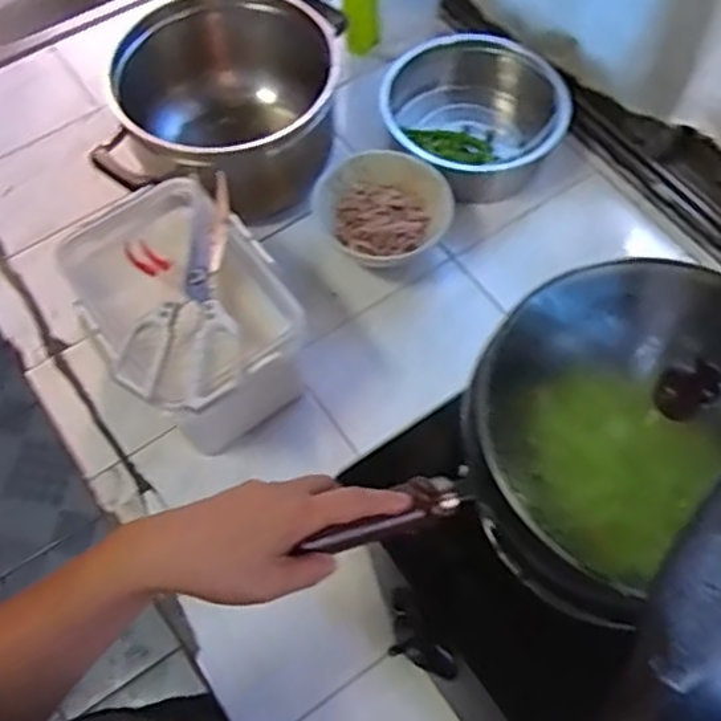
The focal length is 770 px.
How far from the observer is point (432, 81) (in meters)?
0.948

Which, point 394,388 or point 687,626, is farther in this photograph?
point 394,388

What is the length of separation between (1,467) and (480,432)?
1.242 m

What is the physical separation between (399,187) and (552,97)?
22.5 cm

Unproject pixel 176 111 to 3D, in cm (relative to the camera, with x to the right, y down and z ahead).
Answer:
(-22.0, -29.8, 92.3)

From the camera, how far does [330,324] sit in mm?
819

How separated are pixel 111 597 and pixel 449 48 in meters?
0.752

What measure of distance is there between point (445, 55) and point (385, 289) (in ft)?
1.022

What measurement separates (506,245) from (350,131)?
293mm

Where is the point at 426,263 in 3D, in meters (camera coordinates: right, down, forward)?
(0.072, -0.108, 0.852)

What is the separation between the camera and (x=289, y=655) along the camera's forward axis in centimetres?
68.3

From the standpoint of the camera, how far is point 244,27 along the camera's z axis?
883 millimetres

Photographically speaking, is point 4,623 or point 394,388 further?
point 394,388

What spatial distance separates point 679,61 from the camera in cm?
76.9

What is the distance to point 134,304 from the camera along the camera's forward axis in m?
0.764

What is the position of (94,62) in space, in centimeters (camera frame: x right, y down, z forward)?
(-36.7, -41.1, 106.4)

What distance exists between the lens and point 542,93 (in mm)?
913

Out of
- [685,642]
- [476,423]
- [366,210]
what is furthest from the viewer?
[366,210]

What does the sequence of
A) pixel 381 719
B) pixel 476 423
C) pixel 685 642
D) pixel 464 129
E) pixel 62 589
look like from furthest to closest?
pixel 464 129
pixel 381 719
pixel 476 423
pixel 62 589
pixel 685 642

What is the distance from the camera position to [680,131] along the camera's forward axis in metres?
0.828

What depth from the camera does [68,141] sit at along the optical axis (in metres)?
0.936

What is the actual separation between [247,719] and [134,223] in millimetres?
462

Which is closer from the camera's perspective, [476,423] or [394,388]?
[476,423]
